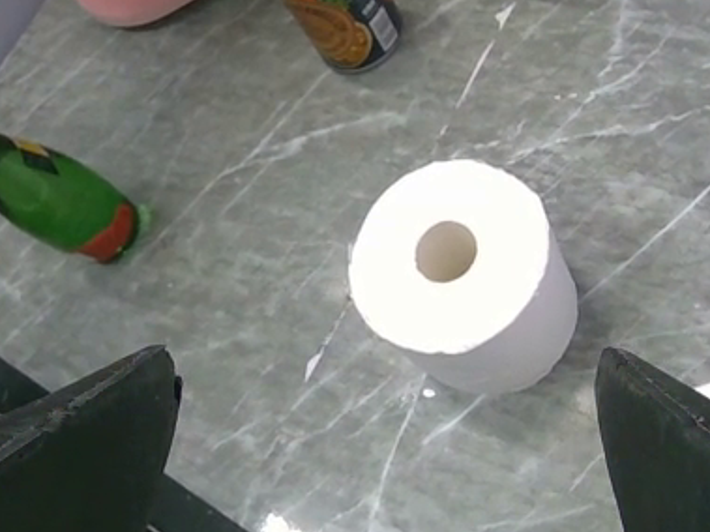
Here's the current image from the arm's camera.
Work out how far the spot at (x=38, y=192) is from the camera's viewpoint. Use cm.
53.8 cm
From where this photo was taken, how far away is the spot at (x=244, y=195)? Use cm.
59.4 cm
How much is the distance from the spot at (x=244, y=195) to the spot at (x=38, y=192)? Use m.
0.148 m
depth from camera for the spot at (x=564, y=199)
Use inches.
19.1 in
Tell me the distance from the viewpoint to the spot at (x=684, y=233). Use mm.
443 mm
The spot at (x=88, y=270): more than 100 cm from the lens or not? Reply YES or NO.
NO
